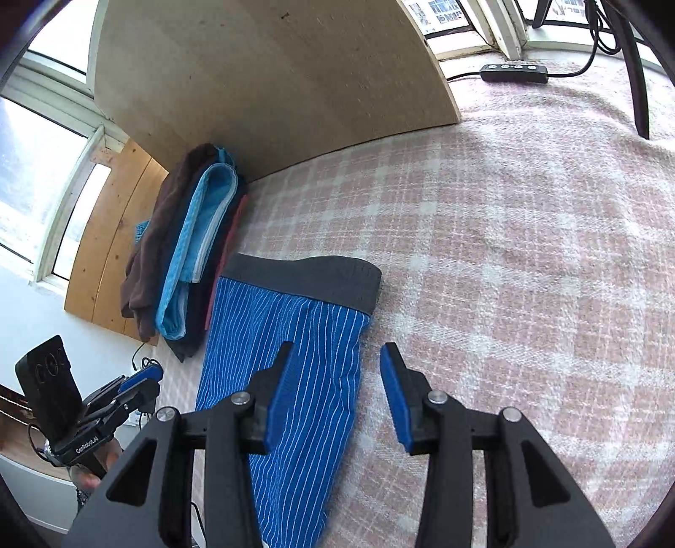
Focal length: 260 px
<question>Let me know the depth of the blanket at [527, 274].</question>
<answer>11.5 cm</answer>
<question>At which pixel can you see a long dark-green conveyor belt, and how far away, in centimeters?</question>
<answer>Not in frame</answer>
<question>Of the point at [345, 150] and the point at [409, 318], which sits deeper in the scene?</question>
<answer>The point at [345, 150]</answer>
